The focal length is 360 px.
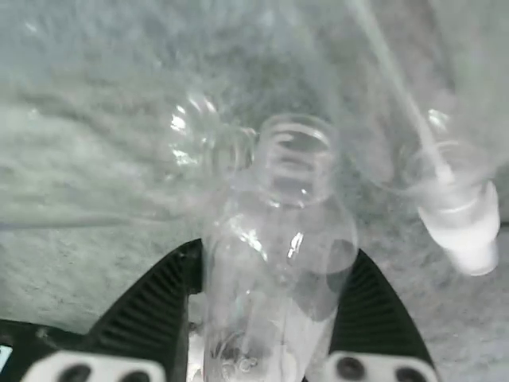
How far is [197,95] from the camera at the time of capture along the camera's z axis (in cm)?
11.1

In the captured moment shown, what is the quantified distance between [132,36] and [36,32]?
28 mm

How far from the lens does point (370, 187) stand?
0.437ft

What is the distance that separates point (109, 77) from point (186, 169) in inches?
1.55

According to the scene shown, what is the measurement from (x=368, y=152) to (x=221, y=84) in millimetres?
54

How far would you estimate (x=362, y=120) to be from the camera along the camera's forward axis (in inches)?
4.51

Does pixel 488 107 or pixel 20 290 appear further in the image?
pixel 20 290

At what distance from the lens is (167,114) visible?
0.116 m

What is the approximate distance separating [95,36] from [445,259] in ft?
0.521

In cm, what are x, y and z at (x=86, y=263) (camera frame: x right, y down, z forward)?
(-8.5, 3.5, 17.5)

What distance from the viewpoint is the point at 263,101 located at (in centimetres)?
11.2

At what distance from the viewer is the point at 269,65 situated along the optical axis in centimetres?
10.4

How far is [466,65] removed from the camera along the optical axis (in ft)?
0.333

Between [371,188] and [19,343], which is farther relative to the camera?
[19,343]

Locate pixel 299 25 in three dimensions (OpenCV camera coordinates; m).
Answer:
(0.010, -0.044, 0.096)

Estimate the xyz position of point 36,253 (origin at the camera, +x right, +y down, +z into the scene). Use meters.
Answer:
(-0.107, 0.029, 0.171)

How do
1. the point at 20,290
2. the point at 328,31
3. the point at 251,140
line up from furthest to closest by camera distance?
the point at 20,290
the point at 251,140
the point at 328,31

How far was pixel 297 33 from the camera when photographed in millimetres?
98

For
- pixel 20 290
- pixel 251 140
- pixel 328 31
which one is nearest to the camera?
pixel 328 31

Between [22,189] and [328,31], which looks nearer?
[328,31]

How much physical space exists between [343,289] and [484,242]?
7.1 cm

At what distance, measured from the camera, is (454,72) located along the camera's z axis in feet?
0.338

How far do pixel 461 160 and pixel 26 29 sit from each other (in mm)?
141
